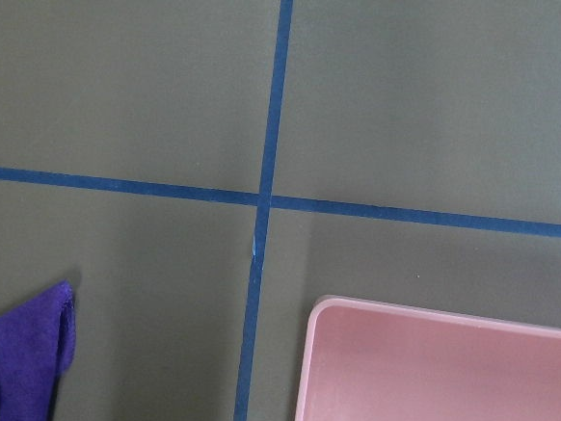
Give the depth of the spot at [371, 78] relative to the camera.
The spot at [371, 78] appears at a camera distance of 357 mm.
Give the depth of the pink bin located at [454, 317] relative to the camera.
The pink bin located at [454, 317] appears at a camera distance of 257 mm.
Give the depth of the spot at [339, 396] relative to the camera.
The spot at [339, 396] appears at a camera distance of 338 mm.
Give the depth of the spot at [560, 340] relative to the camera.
The spot at [560, 340] appears at a camera distance of 337 mm.
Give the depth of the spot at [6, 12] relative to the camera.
The spot at [6, 12] appears at a camera distance of 367 mm.
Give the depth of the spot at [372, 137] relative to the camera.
The spot at [372, 137] appears at a camera distance of 354 mm.
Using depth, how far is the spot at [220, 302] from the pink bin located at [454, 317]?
Going straight from the spot at [220, 302] to the pink bin located at [454, 317] covers 175 mm.
